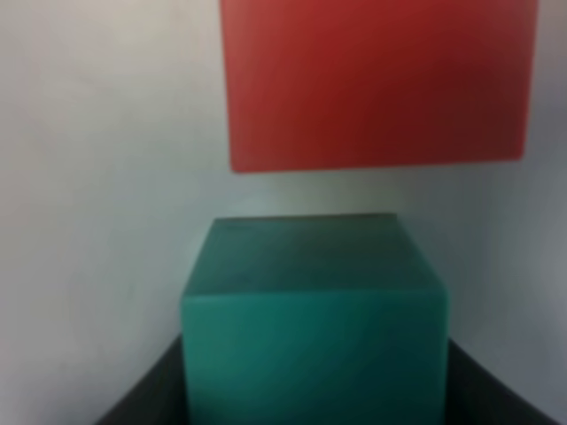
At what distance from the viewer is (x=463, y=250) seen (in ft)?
0.384

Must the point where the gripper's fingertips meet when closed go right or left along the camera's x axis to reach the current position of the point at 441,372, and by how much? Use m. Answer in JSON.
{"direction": "right", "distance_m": 0.023}

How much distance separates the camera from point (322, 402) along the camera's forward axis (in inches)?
3.62

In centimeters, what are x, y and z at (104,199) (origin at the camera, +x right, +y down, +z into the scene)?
(-3.7, -0.3, 11.0)

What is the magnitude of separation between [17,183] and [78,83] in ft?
0.077

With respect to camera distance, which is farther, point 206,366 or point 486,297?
point 486,297

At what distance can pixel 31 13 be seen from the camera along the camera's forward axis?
10.0 centimetres

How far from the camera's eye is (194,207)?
0.112 meters

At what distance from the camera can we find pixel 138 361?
0.360 feet

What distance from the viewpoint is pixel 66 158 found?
107mm

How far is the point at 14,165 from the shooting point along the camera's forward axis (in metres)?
0.106

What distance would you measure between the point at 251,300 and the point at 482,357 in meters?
0.052

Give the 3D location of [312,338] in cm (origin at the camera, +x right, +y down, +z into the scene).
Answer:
(0.4, 2.0, 8.8)

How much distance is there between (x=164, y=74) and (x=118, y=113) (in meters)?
0.012

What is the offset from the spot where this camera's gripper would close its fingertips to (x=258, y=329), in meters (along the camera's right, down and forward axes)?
(-0.007, -0.011, -0.032)

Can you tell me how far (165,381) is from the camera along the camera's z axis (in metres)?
0.099

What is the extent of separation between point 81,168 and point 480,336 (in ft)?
0.284

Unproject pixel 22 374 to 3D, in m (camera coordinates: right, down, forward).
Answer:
(-0.058, 0.035, 0.119)

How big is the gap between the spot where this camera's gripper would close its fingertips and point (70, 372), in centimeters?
5.0

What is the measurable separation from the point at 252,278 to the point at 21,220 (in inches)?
2.01

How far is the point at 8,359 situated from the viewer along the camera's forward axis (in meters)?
0.118

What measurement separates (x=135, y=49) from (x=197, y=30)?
0.48 inches
